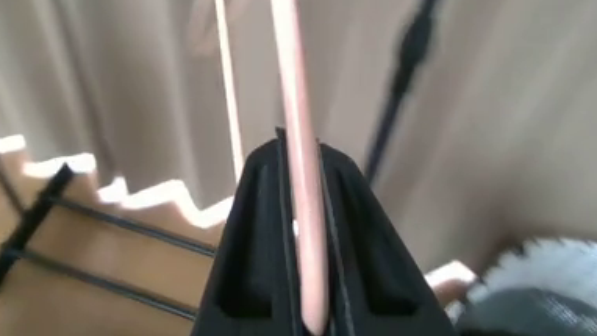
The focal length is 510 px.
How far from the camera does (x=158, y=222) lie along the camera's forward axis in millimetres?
1178

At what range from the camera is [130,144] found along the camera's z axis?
1.043 metres

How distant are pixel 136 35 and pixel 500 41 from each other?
55.1cm

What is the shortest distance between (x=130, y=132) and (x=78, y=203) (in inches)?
11.42

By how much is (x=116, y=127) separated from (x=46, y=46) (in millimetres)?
208

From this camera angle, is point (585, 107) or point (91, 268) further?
point (91, 268)

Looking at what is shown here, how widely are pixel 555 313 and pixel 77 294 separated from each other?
957 millimetres

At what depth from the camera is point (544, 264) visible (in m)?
0.918

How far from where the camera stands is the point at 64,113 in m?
1.009

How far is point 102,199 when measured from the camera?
3.945 ft

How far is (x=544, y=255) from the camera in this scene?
90.5 cm

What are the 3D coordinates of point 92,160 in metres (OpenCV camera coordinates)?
(-0.485, -0.018, 1.167)

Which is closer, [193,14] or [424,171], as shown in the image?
[193,14]

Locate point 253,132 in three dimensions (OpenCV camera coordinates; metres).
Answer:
(-0.087, -0.069, 0.978)

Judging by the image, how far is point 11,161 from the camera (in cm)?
122.0

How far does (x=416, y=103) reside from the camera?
84.0 centimetres

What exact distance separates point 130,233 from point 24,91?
392mm

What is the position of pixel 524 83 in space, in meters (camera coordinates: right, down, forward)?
(0.332, -0.124, 0.777)

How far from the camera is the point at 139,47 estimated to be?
2.745ft

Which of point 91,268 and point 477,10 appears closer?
point 477,10

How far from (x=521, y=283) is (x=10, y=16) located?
3.331 ft
